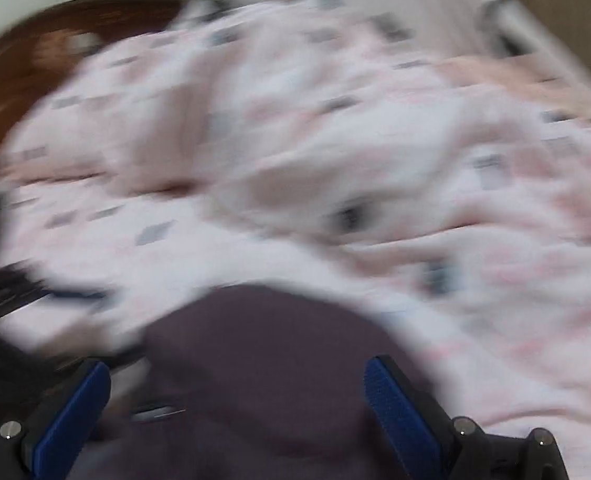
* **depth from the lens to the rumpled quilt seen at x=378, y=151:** 0.229 metres.
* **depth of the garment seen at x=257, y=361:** 0.190 metres.
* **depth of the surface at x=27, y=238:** 0.422 metres.
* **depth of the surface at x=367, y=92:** 0.269 metres.
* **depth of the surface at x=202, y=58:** 0.287 metres.
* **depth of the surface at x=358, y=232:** 0.257 metres.
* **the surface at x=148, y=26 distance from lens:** 1.201 metres.
